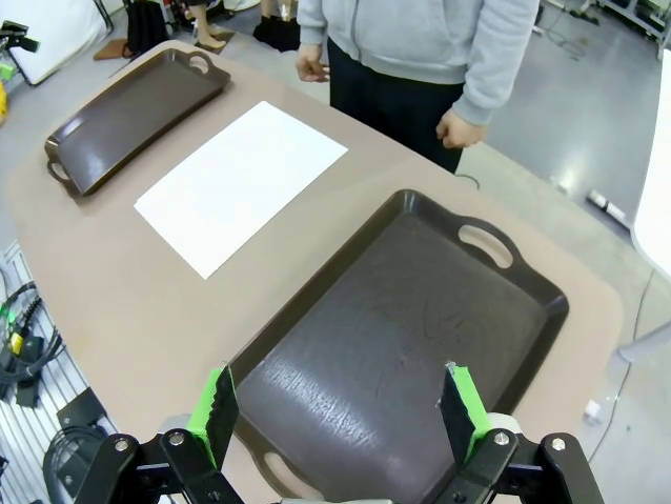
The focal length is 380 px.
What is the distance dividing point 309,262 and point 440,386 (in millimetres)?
232

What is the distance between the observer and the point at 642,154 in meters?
1.82

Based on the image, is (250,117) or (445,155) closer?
(250,117)

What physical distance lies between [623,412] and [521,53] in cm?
145.4

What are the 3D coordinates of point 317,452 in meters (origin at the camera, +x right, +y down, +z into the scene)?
(-0.021, 0.225, 0.386)

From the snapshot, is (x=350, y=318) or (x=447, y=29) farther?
(x=447, y=29)

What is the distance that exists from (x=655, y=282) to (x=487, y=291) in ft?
5.54

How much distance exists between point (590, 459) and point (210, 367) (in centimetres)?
146.9

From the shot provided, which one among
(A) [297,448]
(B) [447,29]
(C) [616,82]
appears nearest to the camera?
(A) [297,448]

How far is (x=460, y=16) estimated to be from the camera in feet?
1.75

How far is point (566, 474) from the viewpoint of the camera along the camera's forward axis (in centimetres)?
7.0

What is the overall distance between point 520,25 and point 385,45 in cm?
24.7

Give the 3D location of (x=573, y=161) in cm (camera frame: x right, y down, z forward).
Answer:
(130.4, -50.6, 176.3)

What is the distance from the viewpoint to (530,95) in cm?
202.6

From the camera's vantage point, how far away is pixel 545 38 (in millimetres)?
2418

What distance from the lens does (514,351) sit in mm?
427

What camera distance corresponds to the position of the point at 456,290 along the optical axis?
1.549ft

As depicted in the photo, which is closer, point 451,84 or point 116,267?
point 116,267

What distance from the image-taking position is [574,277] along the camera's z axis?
477 millimetres

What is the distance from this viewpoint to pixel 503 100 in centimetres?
62.6

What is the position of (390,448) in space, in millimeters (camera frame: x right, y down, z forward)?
(62, 220, 384)

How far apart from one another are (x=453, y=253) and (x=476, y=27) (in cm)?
40.6

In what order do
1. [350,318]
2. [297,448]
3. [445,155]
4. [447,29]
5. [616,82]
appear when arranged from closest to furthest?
[297,448] → [350,318] → [447,29] → [445,155] → [616,82]
